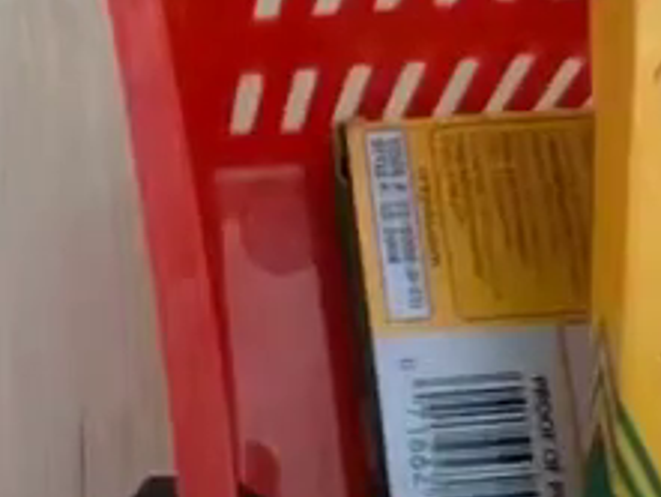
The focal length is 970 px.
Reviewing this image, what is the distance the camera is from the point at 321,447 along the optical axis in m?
0.133

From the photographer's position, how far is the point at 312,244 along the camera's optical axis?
0.141m

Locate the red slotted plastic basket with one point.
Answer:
[189, 273]

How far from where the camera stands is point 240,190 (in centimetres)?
14.1

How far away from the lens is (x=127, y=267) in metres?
0.137

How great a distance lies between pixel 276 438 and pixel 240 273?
23 millimetres

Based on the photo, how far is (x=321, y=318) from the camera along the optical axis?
0.138 meters

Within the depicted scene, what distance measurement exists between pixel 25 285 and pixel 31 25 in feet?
0.132

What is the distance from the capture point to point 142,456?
12.9cm

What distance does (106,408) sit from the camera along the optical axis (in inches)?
5.13

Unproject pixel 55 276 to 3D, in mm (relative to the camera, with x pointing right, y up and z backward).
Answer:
(-39, -4, -134)

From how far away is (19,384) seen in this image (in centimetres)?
12.9

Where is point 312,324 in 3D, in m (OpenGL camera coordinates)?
(-0.003, -0.011, -0.138)
